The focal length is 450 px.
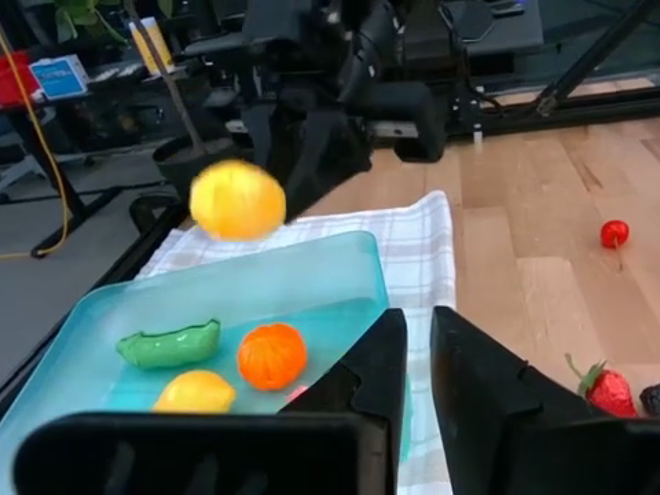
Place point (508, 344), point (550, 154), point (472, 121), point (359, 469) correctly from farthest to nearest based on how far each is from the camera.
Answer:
point (472, 121), point (550, 154), point (508, 344), point (359, 469)

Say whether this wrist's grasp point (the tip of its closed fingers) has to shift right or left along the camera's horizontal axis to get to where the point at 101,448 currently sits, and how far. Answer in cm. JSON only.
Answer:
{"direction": "left", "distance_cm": 4.0}

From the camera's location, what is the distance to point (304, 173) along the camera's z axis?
297mm

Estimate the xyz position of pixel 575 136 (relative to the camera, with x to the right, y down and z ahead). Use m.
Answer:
(0.342, -0.155, 0.587)

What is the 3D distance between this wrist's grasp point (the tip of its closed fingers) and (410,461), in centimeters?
20.1

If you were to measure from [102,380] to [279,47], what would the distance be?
30.2 cm

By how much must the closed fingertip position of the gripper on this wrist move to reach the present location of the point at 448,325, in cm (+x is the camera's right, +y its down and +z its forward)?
(0.3, -0.4, -1.7)

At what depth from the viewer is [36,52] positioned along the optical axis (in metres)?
2.242

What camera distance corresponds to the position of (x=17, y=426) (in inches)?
11.81

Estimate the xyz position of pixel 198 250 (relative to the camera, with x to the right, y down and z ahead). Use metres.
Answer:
(-0.153, 0.004, 0.543)

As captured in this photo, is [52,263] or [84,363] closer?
[84,363]

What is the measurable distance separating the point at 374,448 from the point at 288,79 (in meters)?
0.312

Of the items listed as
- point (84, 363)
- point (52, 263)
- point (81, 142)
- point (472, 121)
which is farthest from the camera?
point (81, 142)

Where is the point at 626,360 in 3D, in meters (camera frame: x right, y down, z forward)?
(0.210, 0.081, 0.292)

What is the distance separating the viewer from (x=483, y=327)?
0.351 metres

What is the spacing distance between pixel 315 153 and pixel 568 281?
0.246 m

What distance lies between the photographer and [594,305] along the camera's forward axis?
0.340 m

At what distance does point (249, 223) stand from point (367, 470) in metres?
0.213

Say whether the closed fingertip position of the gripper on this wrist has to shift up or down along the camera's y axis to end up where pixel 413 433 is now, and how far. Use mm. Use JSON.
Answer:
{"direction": "down", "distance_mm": 102}

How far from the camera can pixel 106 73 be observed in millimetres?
2070

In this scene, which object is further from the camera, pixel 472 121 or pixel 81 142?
pixel 81 142

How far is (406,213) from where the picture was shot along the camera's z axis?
0.510m

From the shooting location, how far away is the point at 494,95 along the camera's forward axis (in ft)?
2.287

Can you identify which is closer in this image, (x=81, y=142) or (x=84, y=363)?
(x=84, y=363)

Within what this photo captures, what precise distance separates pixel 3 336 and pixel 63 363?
2.066m

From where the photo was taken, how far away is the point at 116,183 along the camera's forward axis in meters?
3.289

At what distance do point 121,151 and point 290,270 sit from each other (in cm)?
386.5
